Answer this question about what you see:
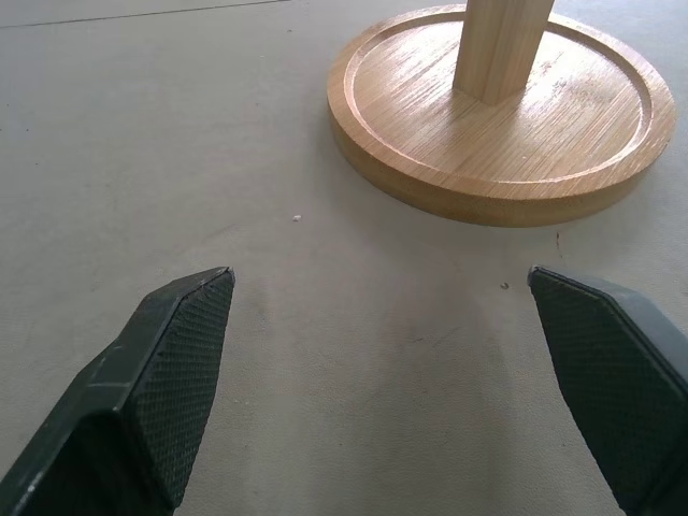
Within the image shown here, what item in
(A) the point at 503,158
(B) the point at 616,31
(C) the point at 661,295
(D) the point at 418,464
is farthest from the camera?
(B) the point at 616,31

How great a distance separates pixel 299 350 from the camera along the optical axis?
11.0 centimetres

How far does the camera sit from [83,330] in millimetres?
114

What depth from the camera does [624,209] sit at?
136 mm

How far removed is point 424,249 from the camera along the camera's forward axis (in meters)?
0.130

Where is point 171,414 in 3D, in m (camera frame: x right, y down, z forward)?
(-0.027, 0.024, 0.066)

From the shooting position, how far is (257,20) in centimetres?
23.1

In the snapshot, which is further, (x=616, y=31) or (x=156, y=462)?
(x=616, y=31)

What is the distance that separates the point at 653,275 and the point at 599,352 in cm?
6.5

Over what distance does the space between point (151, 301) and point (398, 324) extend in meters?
0.064

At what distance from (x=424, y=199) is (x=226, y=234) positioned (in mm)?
64

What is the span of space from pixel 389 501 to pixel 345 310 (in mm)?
48

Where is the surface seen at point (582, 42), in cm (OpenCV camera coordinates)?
(10.6, -9.7, 18.6)

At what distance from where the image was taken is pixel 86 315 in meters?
0.117

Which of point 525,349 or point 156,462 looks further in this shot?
point 525,349

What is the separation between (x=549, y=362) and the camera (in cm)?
10.6

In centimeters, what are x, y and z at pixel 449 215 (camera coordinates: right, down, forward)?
(3.4, -1.4, 13.7)

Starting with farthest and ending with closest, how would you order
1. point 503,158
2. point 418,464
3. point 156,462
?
point 503,158 > point 418,464 > point 156,462

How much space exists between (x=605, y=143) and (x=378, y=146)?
0.078 m

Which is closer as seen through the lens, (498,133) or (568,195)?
(568,195)

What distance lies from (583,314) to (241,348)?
80mm

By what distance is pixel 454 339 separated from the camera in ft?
0.362

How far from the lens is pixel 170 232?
0.135m
